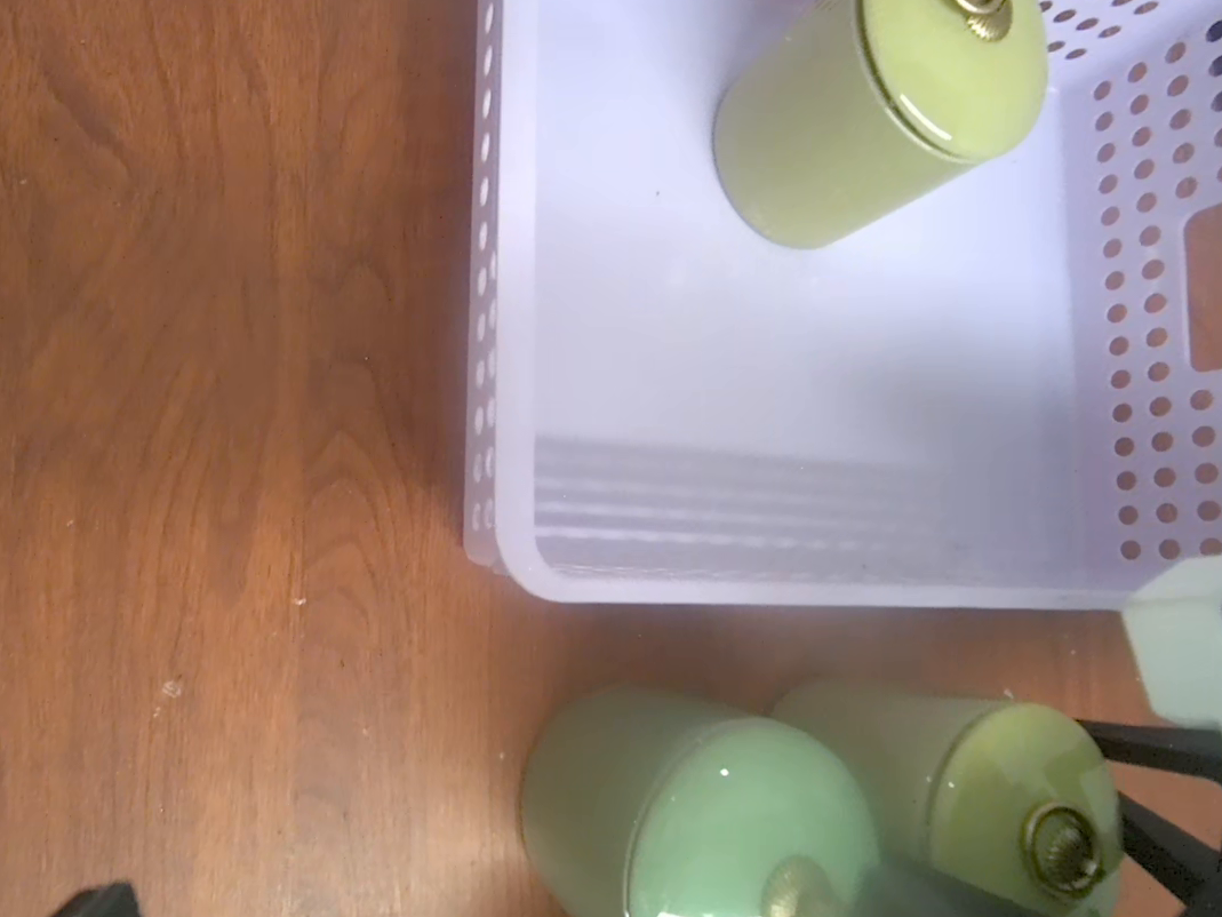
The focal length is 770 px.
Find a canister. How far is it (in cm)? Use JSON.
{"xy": [896, 92], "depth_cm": 24.6}
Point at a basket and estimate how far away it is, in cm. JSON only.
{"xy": [949, 411], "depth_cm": 34.8}
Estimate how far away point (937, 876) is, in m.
0.207
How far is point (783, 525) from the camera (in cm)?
31.4
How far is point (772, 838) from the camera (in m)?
0.196
